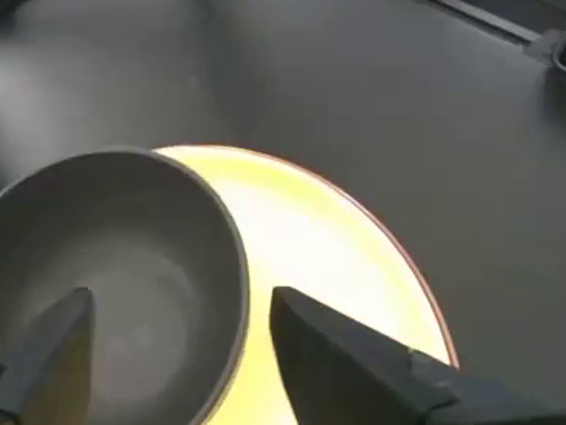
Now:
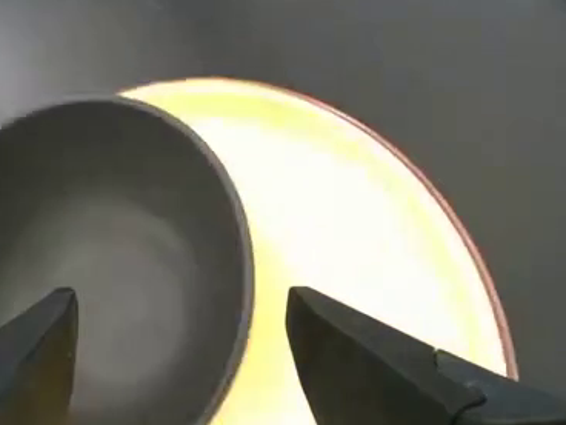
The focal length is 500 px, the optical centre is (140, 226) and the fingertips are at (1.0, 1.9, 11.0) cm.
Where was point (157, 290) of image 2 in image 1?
[163, 320]
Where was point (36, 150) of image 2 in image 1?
[73, 190]
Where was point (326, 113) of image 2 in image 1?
[324, 186]
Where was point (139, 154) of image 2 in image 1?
[162, 203]
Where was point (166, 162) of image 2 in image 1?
[182, 210]
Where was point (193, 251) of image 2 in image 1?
[198, 286]
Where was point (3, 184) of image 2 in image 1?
[40, 216]
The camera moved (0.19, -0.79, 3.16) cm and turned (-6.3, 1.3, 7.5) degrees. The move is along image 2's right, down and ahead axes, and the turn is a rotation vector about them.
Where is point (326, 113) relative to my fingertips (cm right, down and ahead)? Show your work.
Match in image 1: (324, 186)
Lens distortion: small
With the camera's turn undone = (324, 186) rotated by (6.3, -1.3, -7.5) degrees = (304, 107)
Disparity in x = 304 - 326 = -22 px
Pixels from centre = 304 - 140 = 164 px
Depth = (focal length * move right - pixels from centre * move ahead) / disparity = (500 * 0.19 - 164 * 3.16) / (-22) = (95 - 518.24) / (-22) = -423.24 / (-22) = 19.2 cm
Right of the camera = (x - centre x) * depth / focal length = (326 - 140) * 19.2 / 500 = 7.1 cm
Down from the camera = (y - centre y) * depth / focal length = (113 - 226) * 19.2 / 500 = -4.3 cm
From the fingertips = (right, down, depth) - fingertips = (7.1, -4.3, 19.2) - (1.0, 1.9, 11.0) = (6.1, -6.2, 8.2) cm
Would the fingertips close on that exact spot? no
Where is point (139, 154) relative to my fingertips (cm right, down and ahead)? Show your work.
Match in image 1: (162, 203)
Lens distortion: small
With the camera's turn undone = (162, 203) rotated by (6.3, -1.3, -7.5) degrees = (144, 146)
Disparity in y = 146 - 154 = -8 px, too small to triangulate
Estimated depth: about 19.5 cm
Right of the camera = (x - centre x) * depth / focal length = (139 - 140) * 19.5 / 500 = 0.0 cm
Down from the camera = (y - centre y) * depth / focal length = (154 - 226) * 19.5 / 500 = -2.8 cm
From the fingertips = (right, down, depth) - fingertips = (0.0, -2.8, 19.5) - (1.0, 1.9, 11.0) = (-1.0, -4.7, 8.5) cm
Would the fingertips close on that exact spot? no
